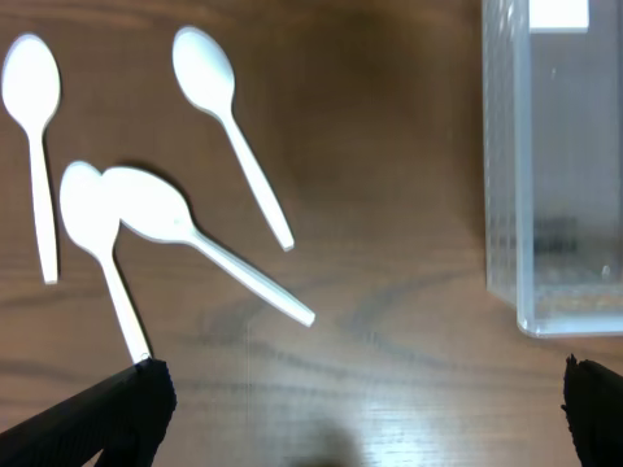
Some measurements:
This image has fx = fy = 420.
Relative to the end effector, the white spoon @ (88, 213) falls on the left.
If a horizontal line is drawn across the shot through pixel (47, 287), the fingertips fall below it.
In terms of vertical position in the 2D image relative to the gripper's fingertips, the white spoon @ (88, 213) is further up.
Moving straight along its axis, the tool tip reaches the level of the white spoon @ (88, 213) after 19cm.
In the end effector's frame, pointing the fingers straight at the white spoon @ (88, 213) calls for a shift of 19cm to the left and 4cm down.
